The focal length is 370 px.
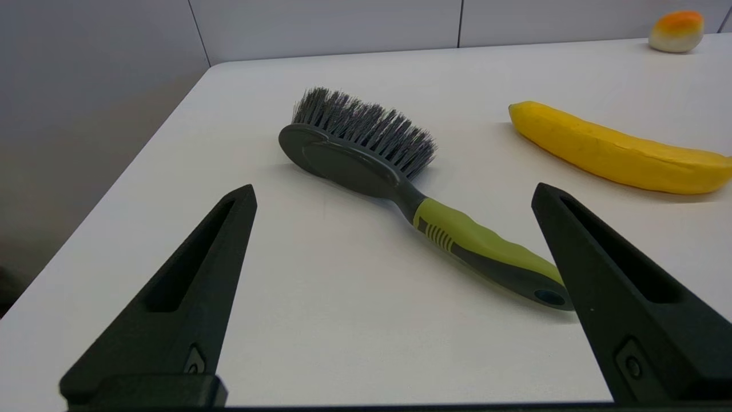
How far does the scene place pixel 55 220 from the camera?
30.89 inches

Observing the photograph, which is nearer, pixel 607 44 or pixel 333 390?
pixel 333 390

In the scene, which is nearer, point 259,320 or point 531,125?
point 259,320

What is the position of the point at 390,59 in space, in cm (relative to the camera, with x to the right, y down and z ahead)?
(2.9, -23.1, 56.3)

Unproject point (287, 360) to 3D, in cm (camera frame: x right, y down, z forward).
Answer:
(-4.8, 8.5, 20.8)

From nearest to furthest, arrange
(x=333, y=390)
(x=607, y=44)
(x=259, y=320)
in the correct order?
(x=333, y=390), (x=259, y=320), (x=607, y=44)

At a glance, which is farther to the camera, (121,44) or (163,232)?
(121,44)

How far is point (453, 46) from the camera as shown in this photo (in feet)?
1.925

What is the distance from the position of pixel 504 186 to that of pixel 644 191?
11.2 cm

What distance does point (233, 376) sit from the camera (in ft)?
0.667

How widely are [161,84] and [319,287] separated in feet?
1.788

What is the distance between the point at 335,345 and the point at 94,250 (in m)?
0.214

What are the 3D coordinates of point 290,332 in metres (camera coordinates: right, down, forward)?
(-0.049, 0.073, 0.222)

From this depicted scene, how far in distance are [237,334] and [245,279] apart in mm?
42

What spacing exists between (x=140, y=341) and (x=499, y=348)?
18.9cm

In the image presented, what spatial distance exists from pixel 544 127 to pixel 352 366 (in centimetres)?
27.3

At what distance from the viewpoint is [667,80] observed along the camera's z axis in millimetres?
457

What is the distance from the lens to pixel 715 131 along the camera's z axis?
0.364 m

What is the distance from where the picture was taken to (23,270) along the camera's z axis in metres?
0.886

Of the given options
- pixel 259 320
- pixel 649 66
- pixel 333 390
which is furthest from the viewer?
pixel 649 66

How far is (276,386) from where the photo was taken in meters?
0.198

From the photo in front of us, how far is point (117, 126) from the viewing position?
2.135 ft

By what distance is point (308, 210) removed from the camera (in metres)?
0.306
